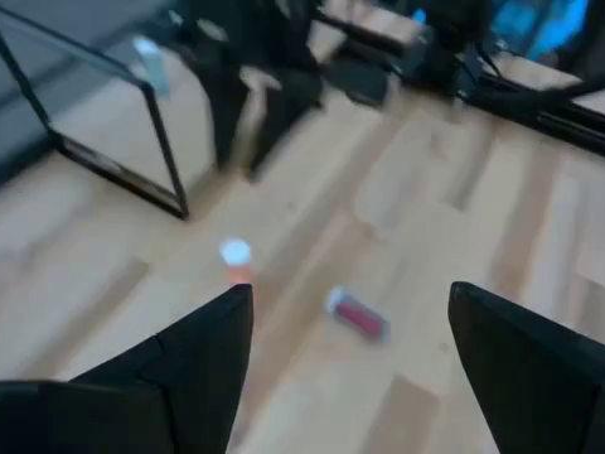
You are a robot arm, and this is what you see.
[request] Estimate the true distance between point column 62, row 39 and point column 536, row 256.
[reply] 532 mm
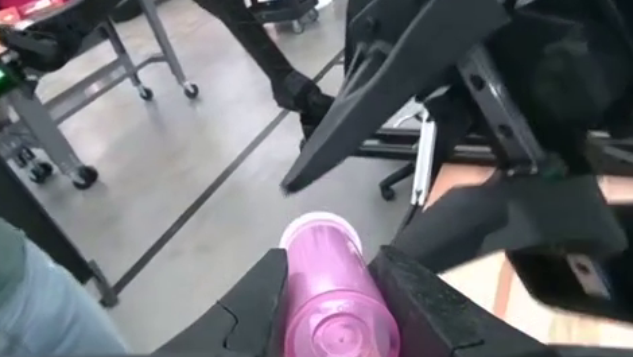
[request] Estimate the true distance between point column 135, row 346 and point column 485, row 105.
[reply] 1797 mm
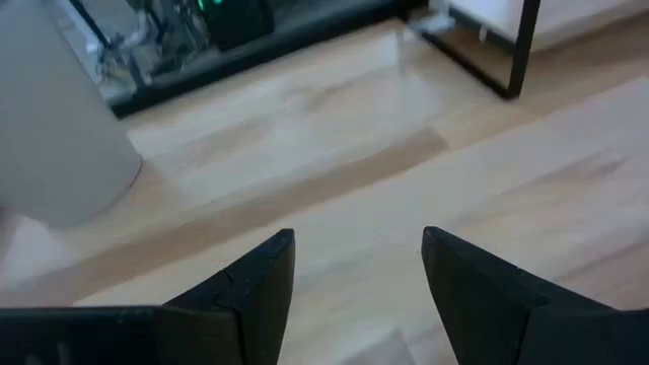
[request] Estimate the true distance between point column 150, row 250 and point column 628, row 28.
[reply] 412 mm
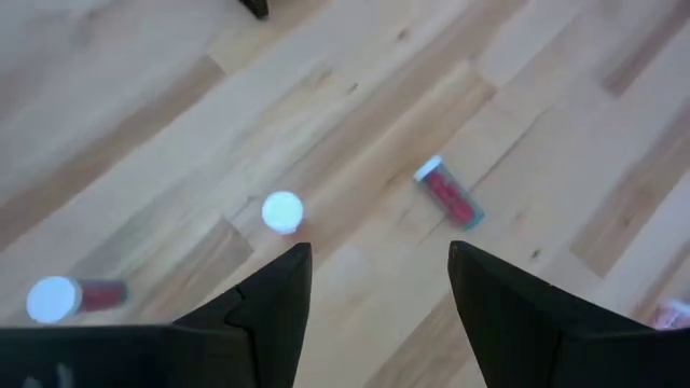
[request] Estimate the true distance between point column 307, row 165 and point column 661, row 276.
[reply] 320 mm
